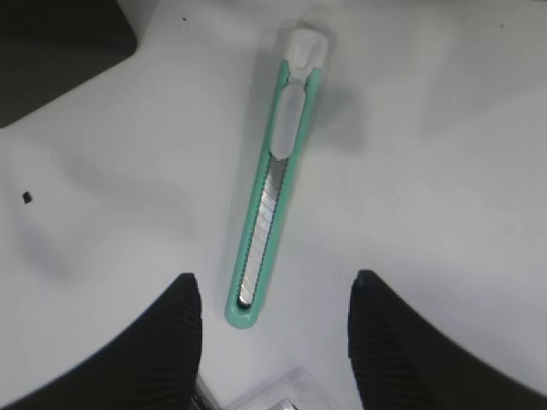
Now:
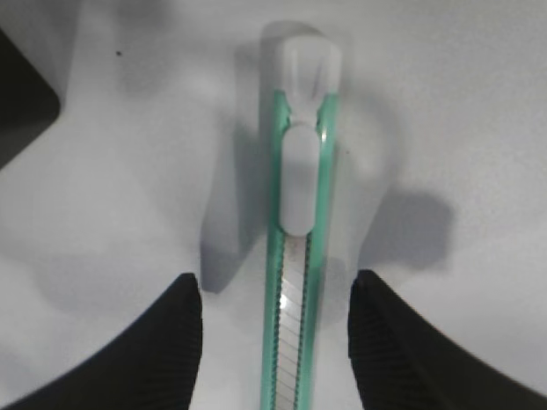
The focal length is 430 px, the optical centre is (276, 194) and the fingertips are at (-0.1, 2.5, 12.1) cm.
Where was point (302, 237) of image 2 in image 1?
[282, 161]
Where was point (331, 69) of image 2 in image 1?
[320, 52]
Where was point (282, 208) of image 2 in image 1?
[273, 135]
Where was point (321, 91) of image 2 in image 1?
[311, 64]
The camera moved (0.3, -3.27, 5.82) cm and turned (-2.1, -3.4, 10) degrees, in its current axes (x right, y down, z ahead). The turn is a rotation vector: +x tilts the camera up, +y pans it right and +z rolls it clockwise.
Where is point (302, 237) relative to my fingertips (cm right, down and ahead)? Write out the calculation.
Match in image 1: (282, 161)
Lens distortion: small
With the camera's turn undone = (282, 161) rotated by (2.1, 3.4, -10) degrees = (300, 142)
Disparity in y = 142 - 237 = -95 px
Pixels from centre = 142 - 194 = -52 px
Depth = (focal length * move down - pixels from centre * move ahead) / disparity = (430 * (-3.27) - (-52) * 5.82) / (-95) = (-1406.1 - (-302.64)) / (-95) = -1103.46 / (-95) = 11.6 cm
Right of the camera = (x - centre x) * depth / focal length = (302 - 276) * 11.6 / 430 = 0.7 cm
Down from the camera = (y - centre y) * depth / focal length = (237 - 194) * 11.6 / 430 = 1.2 cm
From the fingertips = (right, down, depth) - fingertips = (0.7, 1.2, 11.6) - (-0.1, 2.5, 12.1) = (0.8, -1.3, -0.5) cm
Would the fingertips close on that exact spot? maybe
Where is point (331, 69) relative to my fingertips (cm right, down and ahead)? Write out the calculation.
Match in image 1: (320, 52)
Lens distortion: small
With the camera's turn undone = (320, 52) rotated by (2.1, 3.4, -10) degrees = (319, 26)
Disparity in y = 26 - 69 = -43 px
Pixels from centre = 26 - 194 = -168 px
Depth = (focal length * move down - pixels from centre * move ahead) / disparity = (430 * (-3.27) - (-168) * 5.82) / (-43) = (-1406.1 - (-977.76)) / (-43) = -428.34 / (-43) = 10.0 cm
Right of the camera = (x - centre x) * depth / focal length = (331 - 276) * 10.0 / 430 = 1.3 cm
Down from the camera = (y - centre y) * depth / focal length = (69 - 194) * 10.0 / 430 = -2.9 cm
From the fingertips = (right, down, depth) - fingertips = (1.3, -2.9, 10.0) - (-0.1, 2.5, 12.1) = (1.4, -5.4, -2.1) cm
Would the fingertips close on that exact spot? no
